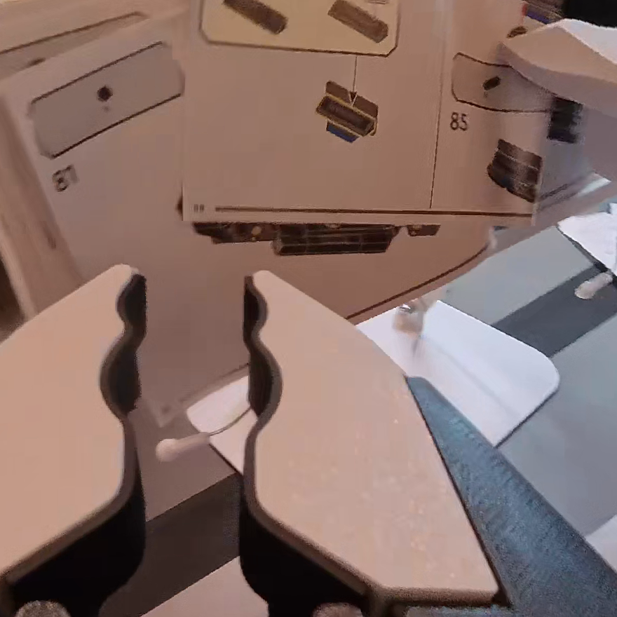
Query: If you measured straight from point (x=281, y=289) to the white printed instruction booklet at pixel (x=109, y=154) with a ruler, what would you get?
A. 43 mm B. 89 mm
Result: B.
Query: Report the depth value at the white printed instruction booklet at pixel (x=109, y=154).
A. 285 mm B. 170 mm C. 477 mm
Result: B.
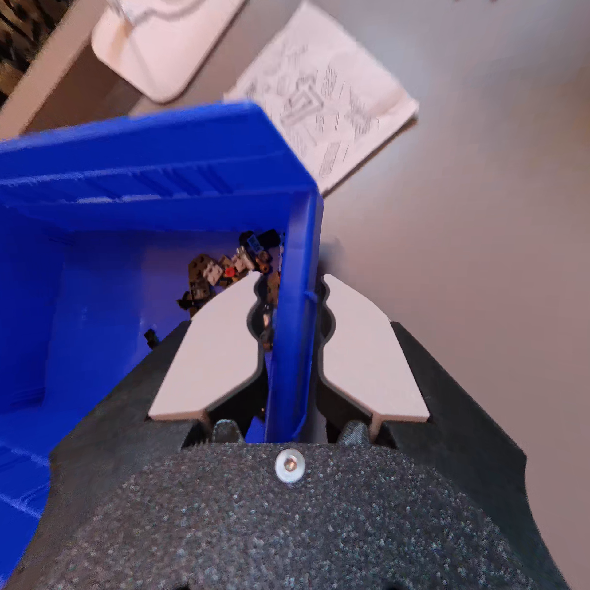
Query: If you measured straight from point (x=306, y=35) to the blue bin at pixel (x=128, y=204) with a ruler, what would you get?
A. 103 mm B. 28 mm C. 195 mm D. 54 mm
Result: C.
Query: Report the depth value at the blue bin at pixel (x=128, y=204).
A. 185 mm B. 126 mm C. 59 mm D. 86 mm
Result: A.
